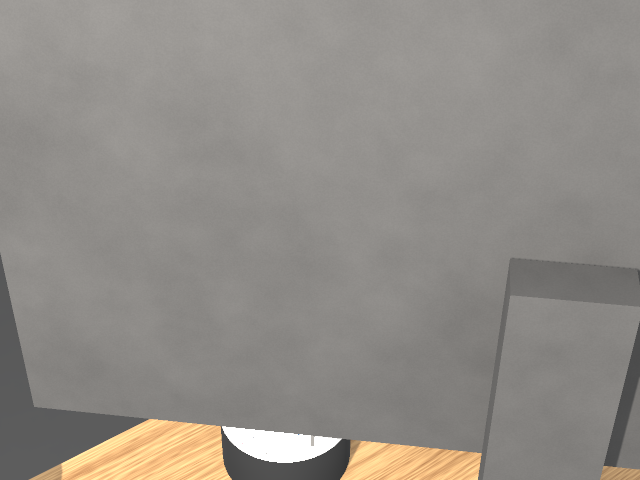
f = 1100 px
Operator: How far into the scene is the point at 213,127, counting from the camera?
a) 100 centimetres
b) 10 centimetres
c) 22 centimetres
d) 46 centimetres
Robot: d
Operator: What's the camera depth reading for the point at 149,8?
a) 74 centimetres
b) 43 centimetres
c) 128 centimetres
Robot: b
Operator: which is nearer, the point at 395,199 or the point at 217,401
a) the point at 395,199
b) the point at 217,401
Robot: a
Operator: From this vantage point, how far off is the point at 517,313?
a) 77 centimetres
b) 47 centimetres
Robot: b
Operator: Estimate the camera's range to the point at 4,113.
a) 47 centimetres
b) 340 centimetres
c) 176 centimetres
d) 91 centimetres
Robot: a
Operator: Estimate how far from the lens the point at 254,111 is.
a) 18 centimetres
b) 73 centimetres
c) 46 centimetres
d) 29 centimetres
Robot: c
